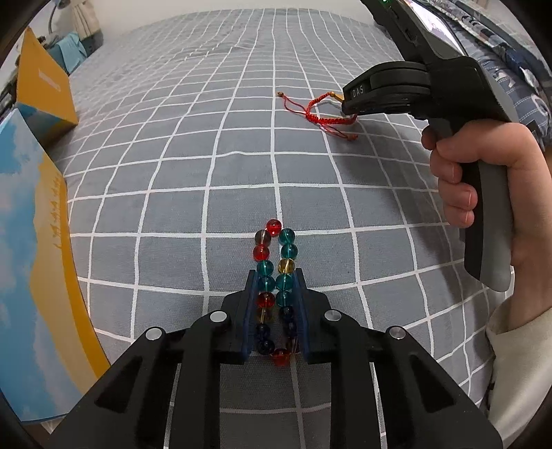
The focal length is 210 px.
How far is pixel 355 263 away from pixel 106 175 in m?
0.23

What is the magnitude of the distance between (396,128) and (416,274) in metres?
0.19

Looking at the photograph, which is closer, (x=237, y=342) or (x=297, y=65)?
(x=237, y=342)

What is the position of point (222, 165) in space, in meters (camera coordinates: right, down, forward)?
(-0.042, -0.049, 0.161)

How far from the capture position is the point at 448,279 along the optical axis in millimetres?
126

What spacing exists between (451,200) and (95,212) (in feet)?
0.91

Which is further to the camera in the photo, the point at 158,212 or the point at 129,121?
the point at 129,121

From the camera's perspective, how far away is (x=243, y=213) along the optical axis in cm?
14.2

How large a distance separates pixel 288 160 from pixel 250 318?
0.13 m

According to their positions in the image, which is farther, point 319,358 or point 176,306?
point 176,306

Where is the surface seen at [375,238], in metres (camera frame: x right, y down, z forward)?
(0.072, 0.008, 0.139)

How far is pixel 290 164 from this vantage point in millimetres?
165

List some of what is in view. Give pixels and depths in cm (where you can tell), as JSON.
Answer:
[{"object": "bed", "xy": [173, 145], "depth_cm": 17.3}, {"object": "glossy round-bead bracelet", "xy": [276, 263]}]

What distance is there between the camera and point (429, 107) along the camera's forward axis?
0.09 metres

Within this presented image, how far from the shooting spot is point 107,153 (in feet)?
0.55

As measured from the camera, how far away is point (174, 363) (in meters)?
0.06

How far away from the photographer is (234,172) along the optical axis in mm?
157

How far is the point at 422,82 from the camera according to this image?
0.07m
